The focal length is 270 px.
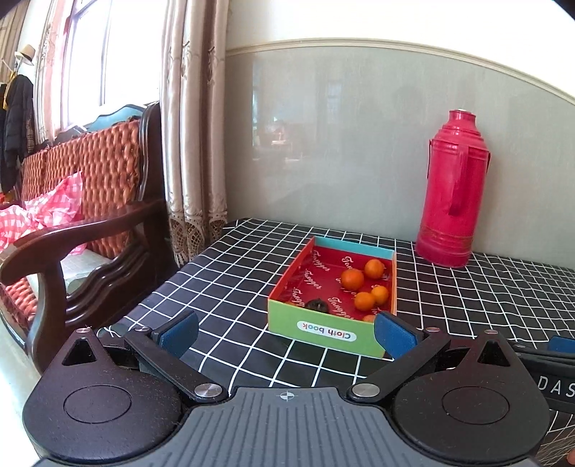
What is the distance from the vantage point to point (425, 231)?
0.574 m

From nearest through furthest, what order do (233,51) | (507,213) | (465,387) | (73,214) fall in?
(465,387) → (507,213) → (233,51) → (73,214)

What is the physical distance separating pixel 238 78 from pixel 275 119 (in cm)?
18.7

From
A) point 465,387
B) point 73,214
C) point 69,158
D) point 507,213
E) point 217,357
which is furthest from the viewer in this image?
point 69,158

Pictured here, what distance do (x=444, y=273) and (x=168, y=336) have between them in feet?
1.894

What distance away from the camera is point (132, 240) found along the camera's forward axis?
759 mm

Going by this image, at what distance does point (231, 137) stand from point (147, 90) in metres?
0.546

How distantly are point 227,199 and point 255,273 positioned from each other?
41.3 cm

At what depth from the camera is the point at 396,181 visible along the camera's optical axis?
658mm

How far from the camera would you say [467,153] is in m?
0.413

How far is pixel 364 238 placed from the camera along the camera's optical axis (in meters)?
0.684

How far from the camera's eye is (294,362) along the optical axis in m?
0.312

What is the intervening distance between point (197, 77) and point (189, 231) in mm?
439

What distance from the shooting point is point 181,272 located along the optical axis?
1.628 feet

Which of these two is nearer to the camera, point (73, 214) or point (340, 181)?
point (340, 181)

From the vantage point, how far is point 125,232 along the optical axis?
0.752 meters

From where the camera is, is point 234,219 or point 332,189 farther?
point 234,219

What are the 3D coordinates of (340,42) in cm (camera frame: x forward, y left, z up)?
(55.7, -14.4, 55.4)

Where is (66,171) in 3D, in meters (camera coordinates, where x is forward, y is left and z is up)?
(0.896, 1.026, 0.357)

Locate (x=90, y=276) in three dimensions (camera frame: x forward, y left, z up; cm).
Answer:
(61.0, 56.0, -8.2)

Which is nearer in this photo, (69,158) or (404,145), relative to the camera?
(404,145)

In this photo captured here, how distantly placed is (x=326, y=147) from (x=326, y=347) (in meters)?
0.539

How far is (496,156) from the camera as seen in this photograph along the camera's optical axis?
52.4cm
